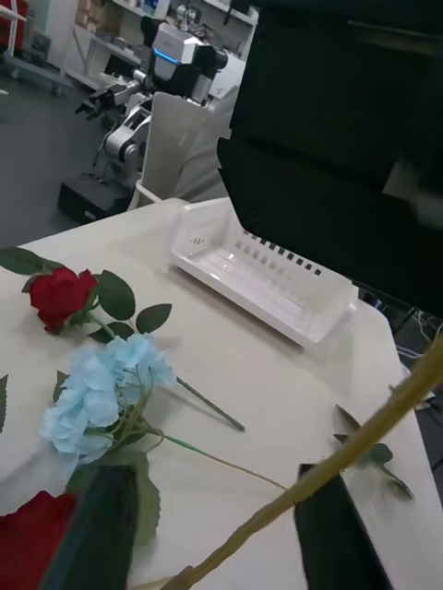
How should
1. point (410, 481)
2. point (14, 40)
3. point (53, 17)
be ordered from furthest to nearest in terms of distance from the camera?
1. point (53, 17)
2. point (14, 40)
3. point (410, 481)

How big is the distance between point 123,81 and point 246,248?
94.88 inches

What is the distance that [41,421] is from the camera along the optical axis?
1.142ft

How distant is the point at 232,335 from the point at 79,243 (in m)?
0.314

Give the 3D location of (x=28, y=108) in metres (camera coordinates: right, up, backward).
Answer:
(-2.068, 2.029, -3.872)

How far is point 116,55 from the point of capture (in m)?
5.336

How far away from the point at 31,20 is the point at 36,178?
151.47 inches

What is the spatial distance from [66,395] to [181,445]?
0.147m

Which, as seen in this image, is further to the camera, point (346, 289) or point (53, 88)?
point (53, 88)

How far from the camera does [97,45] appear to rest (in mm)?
5303

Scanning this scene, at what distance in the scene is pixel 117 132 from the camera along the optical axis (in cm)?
206.2

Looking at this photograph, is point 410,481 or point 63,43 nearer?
point 410,481

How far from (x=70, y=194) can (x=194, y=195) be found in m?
1.307

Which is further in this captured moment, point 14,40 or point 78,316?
point 14,40

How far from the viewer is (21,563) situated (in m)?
0.202

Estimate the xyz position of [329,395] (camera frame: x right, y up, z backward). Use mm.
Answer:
(182, -165, -596)

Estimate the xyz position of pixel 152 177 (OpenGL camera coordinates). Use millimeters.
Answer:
(-263, 466, -1424)

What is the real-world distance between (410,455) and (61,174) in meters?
3.010

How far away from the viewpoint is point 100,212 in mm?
2196

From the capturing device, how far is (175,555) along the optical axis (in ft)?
0.994

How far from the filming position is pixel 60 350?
0.428 m

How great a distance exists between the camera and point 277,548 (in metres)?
0.346

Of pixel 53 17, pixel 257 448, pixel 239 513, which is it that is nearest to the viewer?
pixel 239 513
